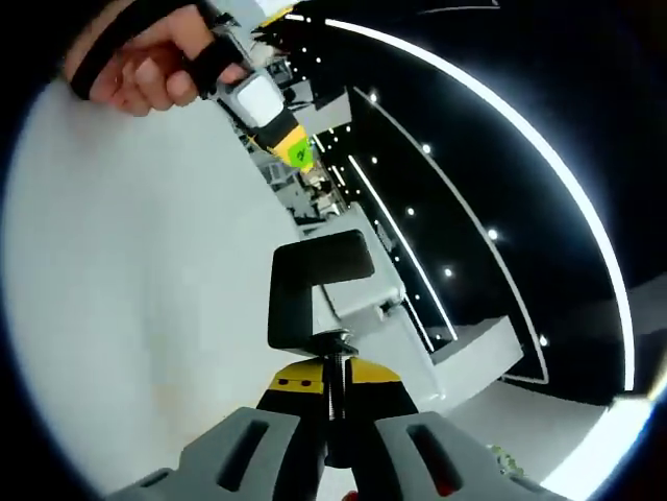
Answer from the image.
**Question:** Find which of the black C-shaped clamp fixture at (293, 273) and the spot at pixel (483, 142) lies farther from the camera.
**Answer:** the spot at pixel (483, 142)

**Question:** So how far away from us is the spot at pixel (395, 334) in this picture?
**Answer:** approximately 72.8 cm

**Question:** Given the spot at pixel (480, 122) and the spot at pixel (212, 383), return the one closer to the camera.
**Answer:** the spot at pixel (212, 383)

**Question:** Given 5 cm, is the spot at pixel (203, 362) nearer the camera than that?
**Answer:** no

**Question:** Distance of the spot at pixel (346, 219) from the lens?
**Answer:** approximately 89.7 cm

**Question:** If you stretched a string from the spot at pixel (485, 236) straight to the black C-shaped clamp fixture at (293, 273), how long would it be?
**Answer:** approximately 309.7 cm

